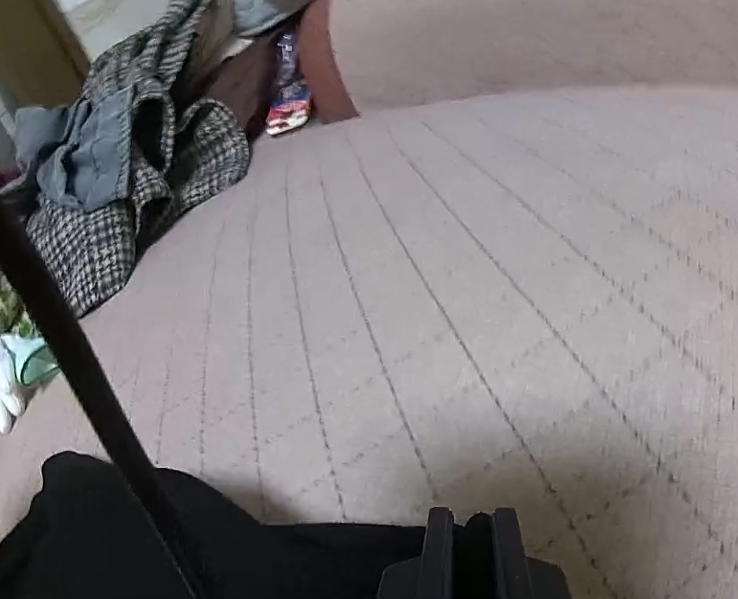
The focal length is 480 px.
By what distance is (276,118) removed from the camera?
637mm

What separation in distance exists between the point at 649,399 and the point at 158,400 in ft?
0.86

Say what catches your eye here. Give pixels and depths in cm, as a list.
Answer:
- pink quilted bed (616, 314): 16.6 cm
- checked coat (145, 188): 49.3 cm

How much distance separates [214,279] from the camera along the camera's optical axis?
14.09 inches

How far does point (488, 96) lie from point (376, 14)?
175 mm

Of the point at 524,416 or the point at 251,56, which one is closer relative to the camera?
the point at 524,416

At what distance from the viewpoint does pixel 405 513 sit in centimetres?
14.6

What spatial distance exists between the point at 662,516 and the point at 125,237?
21.48 inches

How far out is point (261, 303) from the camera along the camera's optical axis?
11.57 inches

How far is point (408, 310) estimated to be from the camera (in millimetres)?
224

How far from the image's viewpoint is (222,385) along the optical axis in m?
0.25

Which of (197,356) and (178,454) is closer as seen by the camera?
(178,454)

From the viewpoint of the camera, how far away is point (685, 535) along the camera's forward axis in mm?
97

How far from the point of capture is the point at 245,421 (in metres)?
0.22

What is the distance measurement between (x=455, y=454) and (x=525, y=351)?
0.05 meters

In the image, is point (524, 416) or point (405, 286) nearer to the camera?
point (524, 416)

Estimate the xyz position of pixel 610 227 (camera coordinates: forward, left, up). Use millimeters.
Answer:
(206, -111, 38)

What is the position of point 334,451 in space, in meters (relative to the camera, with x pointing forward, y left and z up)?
(0.181, 0.015, -0.058)
